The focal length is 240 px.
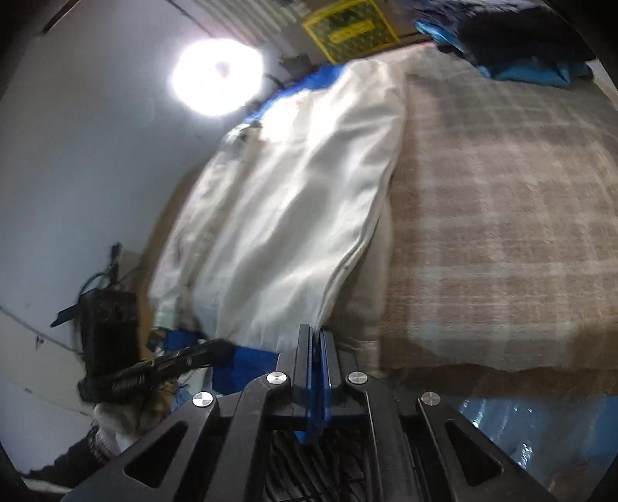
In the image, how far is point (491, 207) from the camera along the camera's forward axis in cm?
13.6

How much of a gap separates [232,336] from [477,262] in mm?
224

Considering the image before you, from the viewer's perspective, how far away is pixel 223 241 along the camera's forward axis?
289 mm

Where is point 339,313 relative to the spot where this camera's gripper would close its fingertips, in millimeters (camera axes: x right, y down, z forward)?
(19, -6, 36)

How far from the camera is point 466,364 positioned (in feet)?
0.417

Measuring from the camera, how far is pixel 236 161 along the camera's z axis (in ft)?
1.291

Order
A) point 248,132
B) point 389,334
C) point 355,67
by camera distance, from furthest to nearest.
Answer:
point 248,132, point 355,67, point 389,334

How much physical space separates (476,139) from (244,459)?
0.899ft

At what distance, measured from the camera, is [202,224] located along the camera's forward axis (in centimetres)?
33.2

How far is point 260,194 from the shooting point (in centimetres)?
29.6

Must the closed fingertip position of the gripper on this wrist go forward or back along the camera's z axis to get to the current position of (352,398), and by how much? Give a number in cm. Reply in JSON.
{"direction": "back", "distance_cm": 5.2}

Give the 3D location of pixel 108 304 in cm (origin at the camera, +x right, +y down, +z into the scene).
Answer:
(-15.7, 2.7, 13.4)

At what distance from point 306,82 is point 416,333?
2.106 ft

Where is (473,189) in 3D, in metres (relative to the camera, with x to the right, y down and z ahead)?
(0.128, -0.064, 0.150)

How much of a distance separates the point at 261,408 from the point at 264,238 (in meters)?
0.186

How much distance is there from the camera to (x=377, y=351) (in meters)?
0.148

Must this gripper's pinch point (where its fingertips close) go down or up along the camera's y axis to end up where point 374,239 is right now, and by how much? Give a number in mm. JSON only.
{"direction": "up", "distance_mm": 59}

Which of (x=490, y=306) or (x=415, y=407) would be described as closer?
(x=415, y=407)

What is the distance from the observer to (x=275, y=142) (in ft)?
1.184

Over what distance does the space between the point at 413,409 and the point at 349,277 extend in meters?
0.112

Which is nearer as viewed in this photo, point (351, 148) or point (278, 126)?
point (351, 148)

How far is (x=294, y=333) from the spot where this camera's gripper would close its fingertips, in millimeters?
42

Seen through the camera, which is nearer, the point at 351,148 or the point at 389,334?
the point at 389,334

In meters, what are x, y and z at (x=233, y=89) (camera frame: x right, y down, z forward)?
(-0.290, -0.666, 0.666)

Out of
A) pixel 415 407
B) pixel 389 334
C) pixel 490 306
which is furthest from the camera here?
pixel 389 334

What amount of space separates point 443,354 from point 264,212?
23.0 cm

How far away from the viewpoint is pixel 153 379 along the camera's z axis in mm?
134
